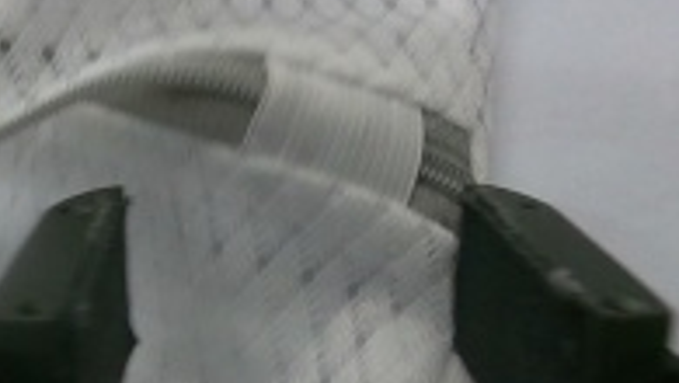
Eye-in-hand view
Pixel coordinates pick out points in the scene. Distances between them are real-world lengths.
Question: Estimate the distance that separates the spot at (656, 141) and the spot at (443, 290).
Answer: ~5.1 cm

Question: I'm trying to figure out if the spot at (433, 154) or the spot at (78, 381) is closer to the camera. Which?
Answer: the spot at (78, 381)

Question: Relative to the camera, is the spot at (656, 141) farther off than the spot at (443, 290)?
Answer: yes

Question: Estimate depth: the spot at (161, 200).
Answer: ~13.0 cm

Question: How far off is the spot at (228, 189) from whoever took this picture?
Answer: ~12.5 cm

